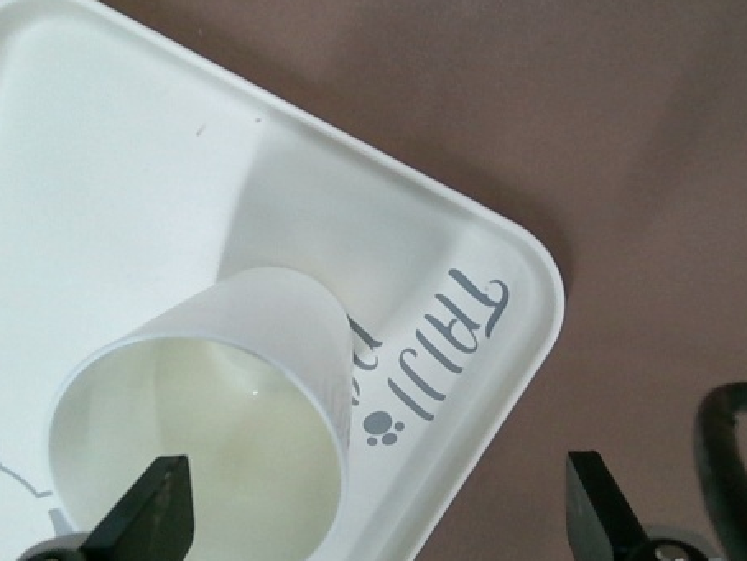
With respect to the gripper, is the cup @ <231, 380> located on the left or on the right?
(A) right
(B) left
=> (B) left
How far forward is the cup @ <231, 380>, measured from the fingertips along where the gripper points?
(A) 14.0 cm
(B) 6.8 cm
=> (B) 6.8 cm
